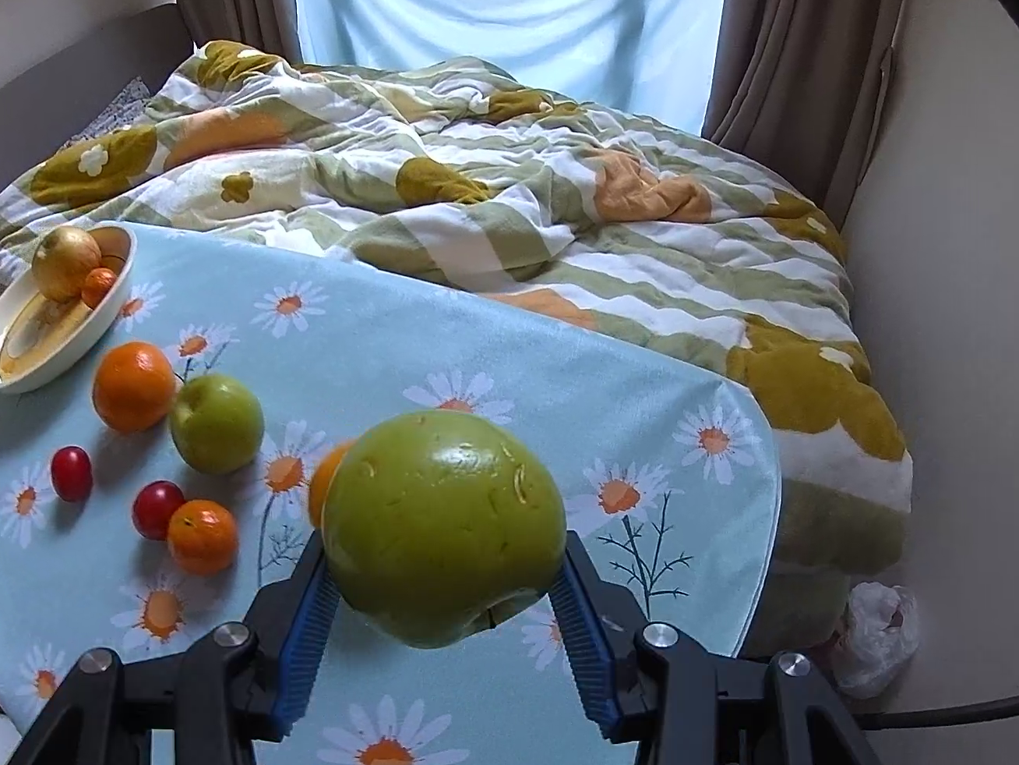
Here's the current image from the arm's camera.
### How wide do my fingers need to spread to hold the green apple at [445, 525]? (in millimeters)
49 millimeters

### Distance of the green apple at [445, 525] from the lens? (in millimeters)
83 millimeters

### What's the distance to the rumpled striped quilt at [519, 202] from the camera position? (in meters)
0.591 meters

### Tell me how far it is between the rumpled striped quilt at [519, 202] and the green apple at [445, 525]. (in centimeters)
60.7 centimeters

